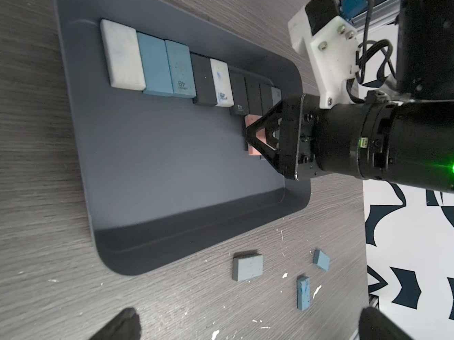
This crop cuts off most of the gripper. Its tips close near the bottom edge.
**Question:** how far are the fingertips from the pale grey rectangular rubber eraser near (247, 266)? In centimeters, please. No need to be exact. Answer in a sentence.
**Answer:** The gap is 19 cm.

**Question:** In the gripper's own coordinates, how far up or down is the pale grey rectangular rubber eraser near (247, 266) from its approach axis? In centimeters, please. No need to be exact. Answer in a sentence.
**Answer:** The gripper should go 11 cm down.

